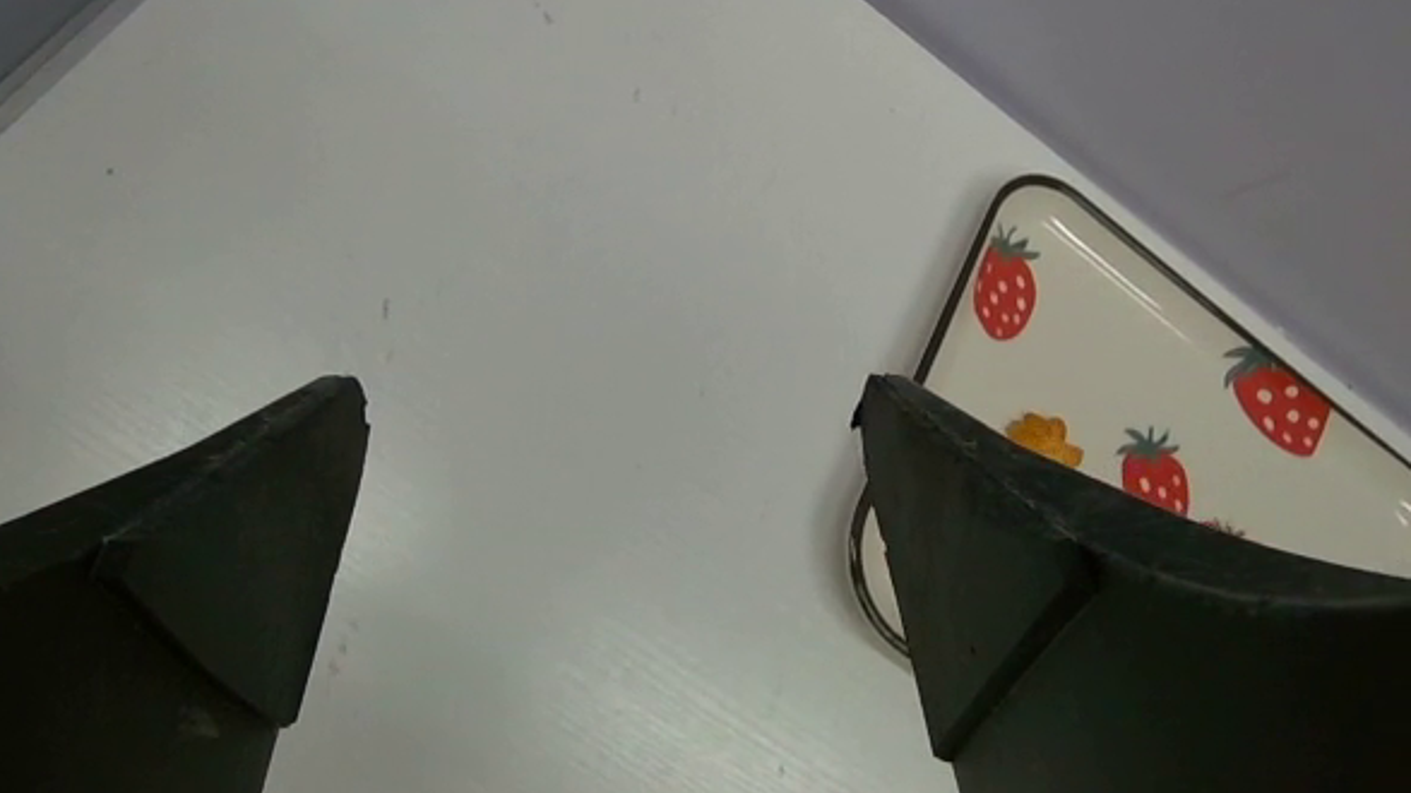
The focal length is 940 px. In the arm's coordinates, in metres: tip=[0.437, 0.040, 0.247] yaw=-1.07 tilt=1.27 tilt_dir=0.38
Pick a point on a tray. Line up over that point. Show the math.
Tray: at (1070, 342)
Going straight down, the gripper lands at: (410, 532)
Gap right in the picture: about 0.328 m
Gap up in the picture: about 0.106 m
Picture right, in the arm's axes = (cos(yaw), sin(yaw)) = (cos(-1.07), sin(-1.07)) = (0.480, -0.877)
Picture up, in the arm's axes = (-sin(yaw), cos(yaw)) = (0.877, 0.480)
Move = gap right * picture right + gap up * picture up = 0.328 * (0.480, -0.877) + 0.106 * (0.877, 0.480) = (0.250, -0.237) m
New position = tip + move = (0.437, 0.040) + (0.250, -0.237) = (0.687, -0.197) m
Distance to move = sqrt(0.250^2 + (-0.237)^2) = 0.344 m
Lined up already (within 0.02 m)? 0.344 >= 0.02, so no
